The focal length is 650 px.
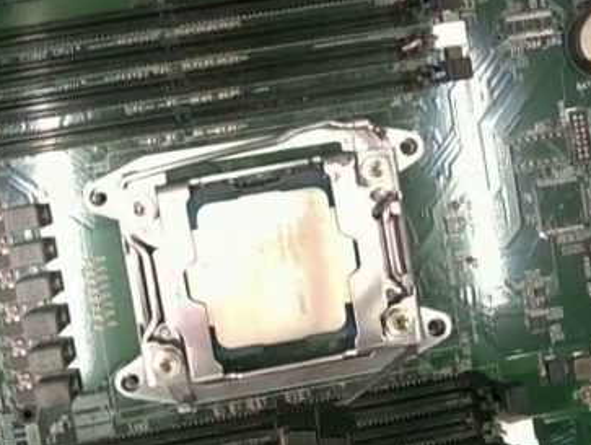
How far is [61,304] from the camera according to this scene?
193mm

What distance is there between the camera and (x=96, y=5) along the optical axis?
186 millimetres

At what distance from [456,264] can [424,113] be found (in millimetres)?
48

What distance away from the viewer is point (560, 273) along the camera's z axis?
206 mm

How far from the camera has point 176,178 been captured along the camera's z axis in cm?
19.0

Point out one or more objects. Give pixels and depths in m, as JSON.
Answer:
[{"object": "green motherboard", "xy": [570, 196], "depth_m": 0.205}, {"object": "cpu", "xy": [264, 263], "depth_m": 0.189}]

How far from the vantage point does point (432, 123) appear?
0.20 meters

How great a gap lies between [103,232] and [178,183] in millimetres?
28

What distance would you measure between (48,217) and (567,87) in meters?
0.17

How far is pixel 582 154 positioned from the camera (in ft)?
0.67

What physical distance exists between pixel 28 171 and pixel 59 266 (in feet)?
0.10

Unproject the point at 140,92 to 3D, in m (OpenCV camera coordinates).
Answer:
(-0.046, -0.039, 0.188)

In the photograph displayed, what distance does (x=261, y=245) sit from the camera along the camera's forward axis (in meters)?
0.19

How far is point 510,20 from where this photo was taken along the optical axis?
0.20m

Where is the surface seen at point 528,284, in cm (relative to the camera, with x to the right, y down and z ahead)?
(7.3, 1.9, 20.6)
